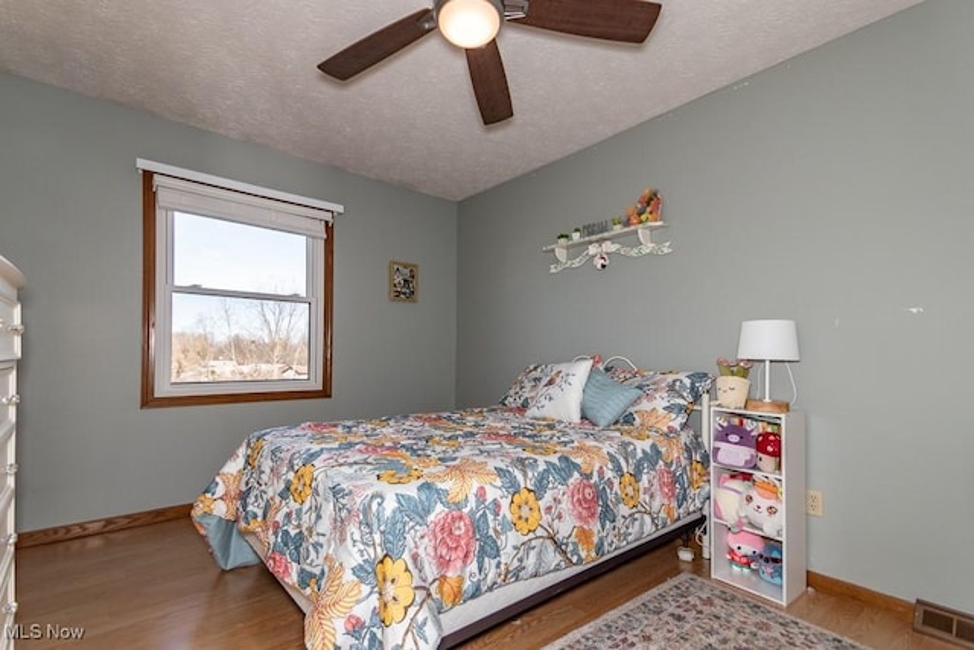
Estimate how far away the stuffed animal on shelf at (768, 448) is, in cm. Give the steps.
Opposite edges: (769, 430), (769, 472)
Physical span ≈ 19.2 cm
Span in pixels = 472 - 430 = 42 px
Focal length ≈ 480 px
Depth = focal length * physical span / span in pixels = 480 * 19.2 / 42 = 219.4 cm
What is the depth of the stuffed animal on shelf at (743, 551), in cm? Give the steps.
Opposite edges: (726, 544), (765, 544)
Physical span ≈ 18.3 cm
Span in pixels = 765 - 726 = 39 px
Depth = focal length * physical span / span in pixels = 480 * 18.3 / 39 = 225.2 cm
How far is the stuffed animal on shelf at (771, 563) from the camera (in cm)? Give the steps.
Opposite edges: (770, 541), (770, 583)
Physical span ≈ 19.3 cm
Span in pixels = 583 - 541 = 42 px
Depth = focal length * physical span / span in pixels = 480 * 19.3 / 42 = 220.6 cm
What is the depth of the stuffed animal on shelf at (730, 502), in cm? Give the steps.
Opposite edges: (741, 472), (728, 526)
Physical span ≈ 26.3 cm
Span in pixels = sqrt((741 - 728)^2 + (526 - 472)^2) = 56 px
Depth = focal length * physical span / span in pixels = 480 * 26.3 / 56 = 225.4 cm
